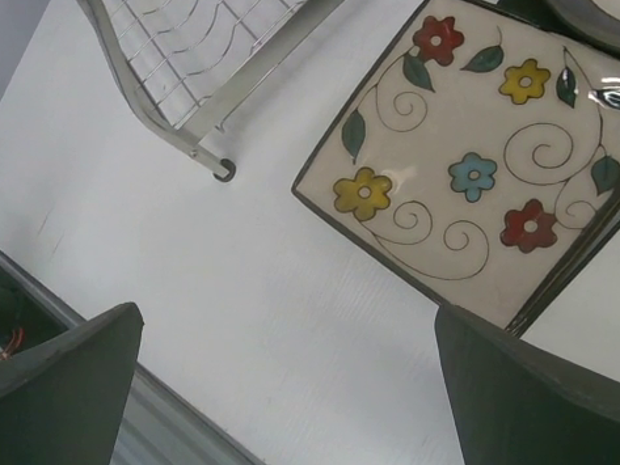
1. Can you tell how far the surface at x=424, y=301 is from the camera?
A. 40.4 cm
B. 80.5 cm
A.
2. What's the camera depth reading for the surface at x=307, y=359?
A. 22.0 cm
B. 85.3 cm
C. 43.4 cm
D. 167.8 cm
C.
3. distance from camera to the surface at x=143, y=223?
A. 55.3 cm
B. 108.3 cm
A.
4. Which object has the greater depth, the surface at x=64, y=239 or the surface at x=372, y=401?
A. the surface at x=372, y=401
B. the surface at x=64, y=239
B.
5. Which is farther from the spot the photo was taken from, the surface at x=494, y=46 or the surface at x=543, y=260?
A. the surface at x=543, y=260
B. the surface at x=494, y=46
B.
